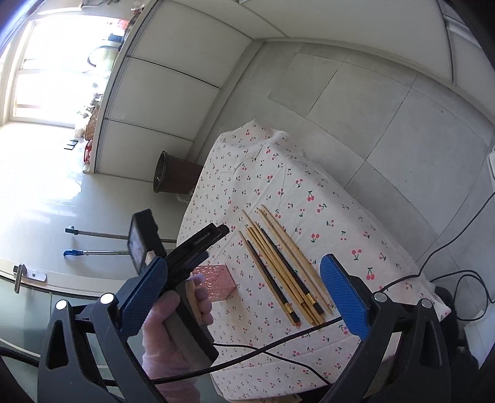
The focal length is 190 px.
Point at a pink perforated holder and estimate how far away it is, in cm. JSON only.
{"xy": [220, 284], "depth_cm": 39.8}
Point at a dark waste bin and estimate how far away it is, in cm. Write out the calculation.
Pixel: (176, 175)
Edge pixels: (170, 192), (182, 159)
Size in pixels = sqrt((182 - 170)^2 + (192 - 159)^2) = 35 px
Physical size: about 21.1 cm
Distance = focal length * physical size / size in pixels = 190 * 21.1 / 35 = 114.5 cm
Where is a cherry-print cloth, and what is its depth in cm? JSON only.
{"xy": [253, 165], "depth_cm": 42.5}
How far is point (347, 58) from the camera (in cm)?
48.0
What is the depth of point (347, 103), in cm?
49.9
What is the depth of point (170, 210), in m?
1.20
